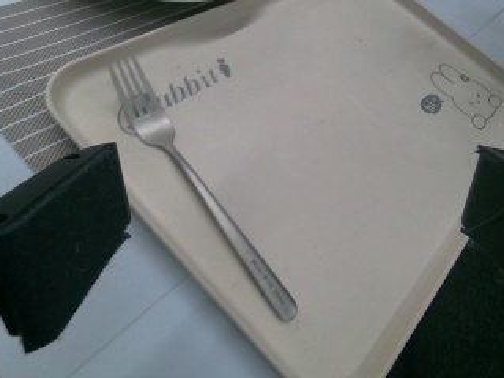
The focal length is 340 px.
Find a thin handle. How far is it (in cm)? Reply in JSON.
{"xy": [276, 293], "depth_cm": 19.3}
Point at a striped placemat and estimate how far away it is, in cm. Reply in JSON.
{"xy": [8, 43], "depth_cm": 23.3}
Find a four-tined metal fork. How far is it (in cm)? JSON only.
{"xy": [140, 106], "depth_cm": 23.1}
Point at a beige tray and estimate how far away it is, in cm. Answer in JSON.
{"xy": [337, 107], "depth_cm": 28.0}
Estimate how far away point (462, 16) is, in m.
0.422
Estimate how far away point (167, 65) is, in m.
0.256
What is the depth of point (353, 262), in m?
0.216
